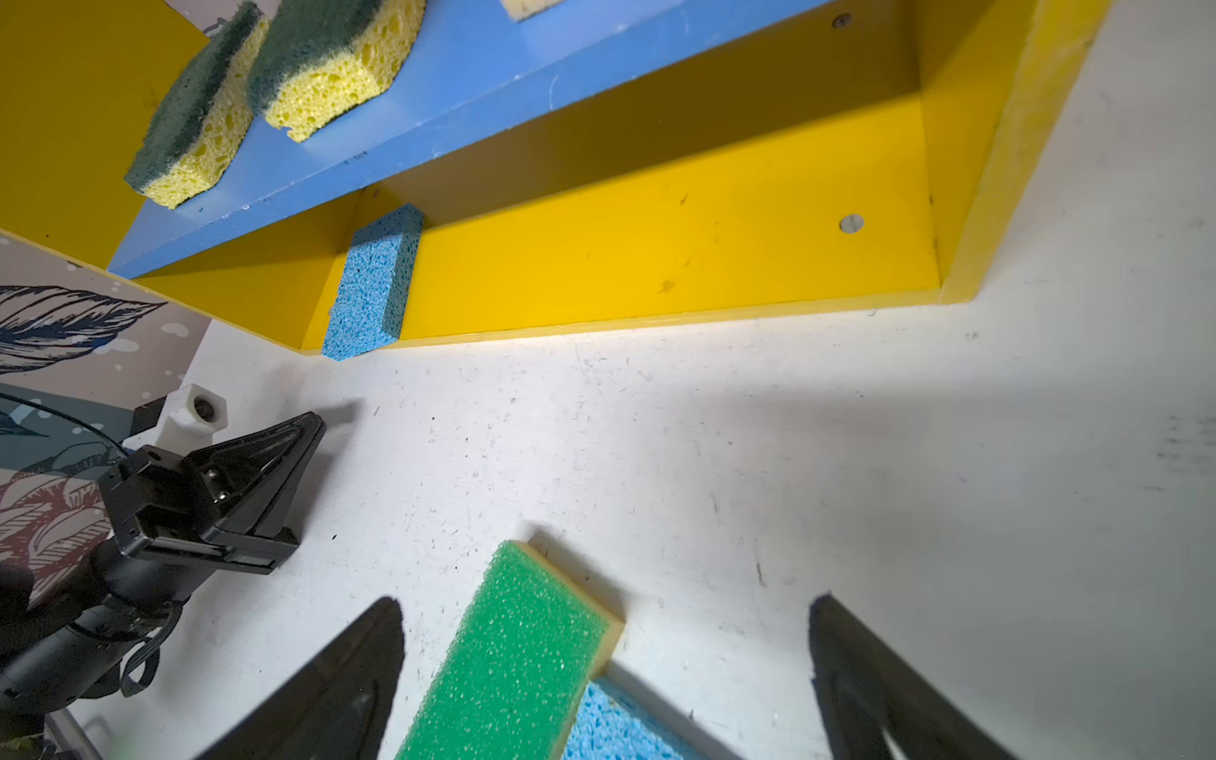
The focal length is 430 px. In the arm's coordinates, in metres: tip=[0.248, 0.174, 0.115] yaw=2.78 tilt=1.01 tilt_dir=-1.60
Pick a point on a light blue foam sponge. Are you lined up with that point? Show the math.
Light blue foam sponge: at (373, 289)
Going straight down, the gripper lands at: (717, 602)
Error right in the picture ≈ -0.247 m
Error up in the picture ≈ 0.214 m
Picture right, in the arm's axes = (cos(yaw), sin(yaw)) = (cos(2.78), sin(2.78)) = (-0.935, 0.354)
Picture up, in the arm's axes = (-sin(yaw), cos(yaw)) = (-0.354, -0.935)
Move = error right * picture right + error up * picture up = -0.247 * (-0.935, 0.354) + 0.214 * (-0.354, -0.935) = (0.155, -0.288) m
Goal = tip + move = (0.248, 0.174) + (0.155, -0.288) = (0.403, -0.114) m
Length of the move = sqrt(0.155^2 + (-0.288)^2) = 0.327 m
Lined up (within 0.02 m)? 0.327 >= 0.02, so no
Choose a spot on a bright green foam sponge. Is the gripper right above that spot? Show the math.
Bright green foam sponge: at (538, 634)
Going straight down, the gripper lands at: (717, 602)
Error right in the picture ≈ -0.076 m
Error up in the picture ≈ -0.012 m
Picture right, in the arm's axes = (cos(yaw), sin(yaw)) = (cos(2.78), sin(2.78)) = (-0.935, 0.354)
Picture up, in the arm's axes = (-sin(yaw), cos(yaw)) = (-0.354, -0.935)
Move = error right * picture right + error up * picture up = -0.076 * (-0.935, 0.354) + (-0.012) * (-0.354, -0.935) = (0.075, -0.016) m
Goal = tip + move = (0.248, 0.174) + (0.075, -0.016) = (0.323, 0.158) m
Length of the move = sqrt(0.075^2 + (-0.016)^2) = 0.077 m
Lined up (within 0.02 m)? 0.077 >= 0.02, so no
